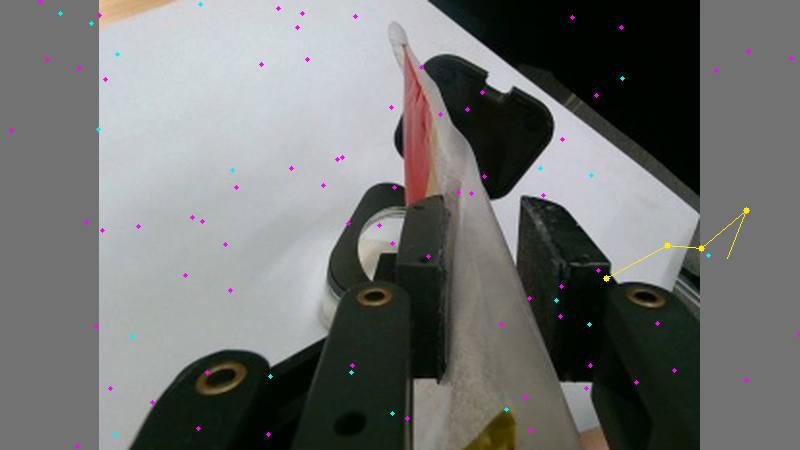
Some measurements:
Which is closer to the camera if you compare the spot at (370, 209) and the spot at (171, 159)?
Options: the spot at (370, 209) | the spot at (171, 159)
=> the spot at (370, 209)
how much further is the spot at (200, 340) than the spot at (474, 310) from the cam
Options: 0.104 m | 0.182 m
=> 0.182 m
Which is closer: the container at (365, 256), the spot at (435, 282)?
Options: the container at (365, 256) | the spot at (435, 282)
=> the spot at (435, 282)
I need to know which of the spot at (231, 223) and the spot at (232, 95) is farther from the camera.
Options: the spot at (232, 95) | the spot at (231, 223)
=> the spot at (232, 95)
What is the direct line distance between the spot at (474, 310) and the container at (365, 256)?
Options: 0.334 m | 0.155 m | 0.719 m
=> 0.155 m
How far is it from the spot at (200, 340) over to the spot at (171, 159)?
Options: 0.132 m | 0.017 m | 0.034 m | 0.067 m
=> 0.132 m
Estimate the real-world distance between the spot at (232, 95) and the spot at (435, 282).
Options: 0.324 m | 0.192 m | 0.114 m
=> 0.324 m
